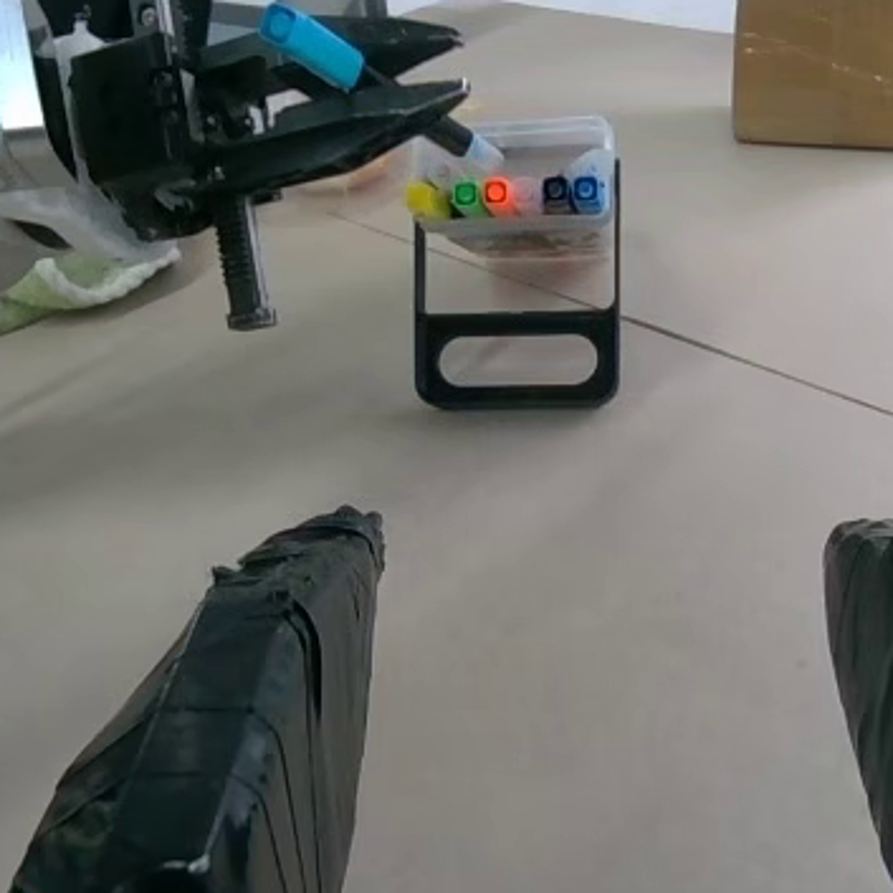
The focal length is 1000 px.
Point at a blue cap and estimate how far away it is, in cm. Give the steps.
Location: (292, 29)
Edge pixels: (264, 13), (359, 77)
Span in pixels = √((359 − 264)² + (77 − 13)²) = 115 px
Physical span ≈ 3.1 cm
Distance = focal length × physical span ÷ span in pixels = 1000 × 3.1 ÷ 115 = 27.0 cm
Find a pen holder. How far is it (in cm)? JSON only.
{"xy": [540, 153], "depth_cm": 38.1}
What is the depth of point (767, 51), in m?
0.555
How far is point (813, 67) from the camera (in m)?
0.550
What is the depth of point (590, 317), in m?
0.379
